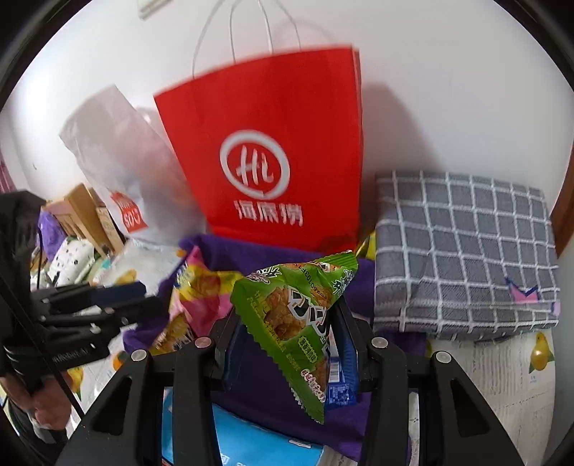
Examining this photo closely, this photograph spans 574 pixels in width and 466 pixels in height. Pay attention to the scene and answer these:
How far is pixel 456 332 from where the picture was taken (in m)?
0.168

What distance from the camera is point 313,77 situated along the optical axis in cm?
14.2

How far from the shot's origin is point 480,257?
8.05 inches

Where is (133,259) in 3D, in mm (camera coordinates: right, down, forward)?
(-336, 32, 380)

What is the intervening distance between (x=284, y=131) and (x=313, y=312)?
0.538 feet

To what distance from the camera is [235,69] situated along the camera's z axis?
0.148 metres

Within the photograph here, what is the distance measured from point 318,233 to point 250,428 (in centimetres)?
22.3

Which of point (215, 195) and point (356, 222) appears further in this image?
point (215, 195)

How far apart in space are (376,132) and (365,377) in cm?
31.0

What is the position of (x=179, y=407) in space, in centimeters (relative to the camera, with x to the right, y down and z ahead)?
(-3.1, 4.5, 4.3)

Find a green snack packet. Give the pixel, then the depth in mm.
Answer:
(298, 315), 86 mm

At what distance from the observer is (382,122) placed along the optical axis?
0.851 feet

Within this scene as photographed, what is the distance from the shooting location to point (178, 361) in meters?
0.062

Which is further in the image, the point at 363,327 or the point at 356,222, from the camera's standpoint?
the point at 356,222

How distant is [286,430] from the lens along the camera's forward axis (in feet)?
0.460

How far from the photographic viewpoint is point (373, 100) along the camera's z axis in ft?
0.791

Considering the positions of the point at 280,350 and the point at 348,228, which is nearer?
the point at 280,350

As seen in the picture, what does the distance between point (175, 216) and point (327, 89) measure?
28.7 cm
